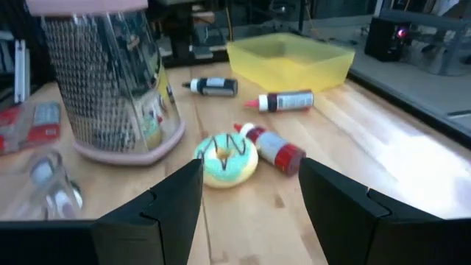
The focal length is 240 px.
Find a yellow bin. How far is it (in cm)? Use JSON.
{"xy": [287, 62], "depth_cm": 67.1}
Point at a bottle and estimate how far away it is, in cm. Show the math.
Position in the image: (272, 102)
Edge pixels: (244, 105), (312, 98)
Apparent size = sqrt((312 - 244)**2 + (105 - 98)**2) = 68 px
True size ~ 12.1 cm
Depth = focal length * true size / apparent size = 240 * 12.1 / 68 = 42.7 cm
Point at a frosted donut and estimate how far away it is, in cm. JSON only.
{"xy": [226, 151], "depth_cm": 30.9}
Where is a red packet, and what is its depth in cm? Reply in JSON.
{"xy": [30, 121], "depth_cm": 41.9}
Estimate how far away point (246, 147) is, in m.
0.30
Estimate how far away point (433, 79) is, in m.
2.58
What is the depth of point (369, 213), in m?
0.06
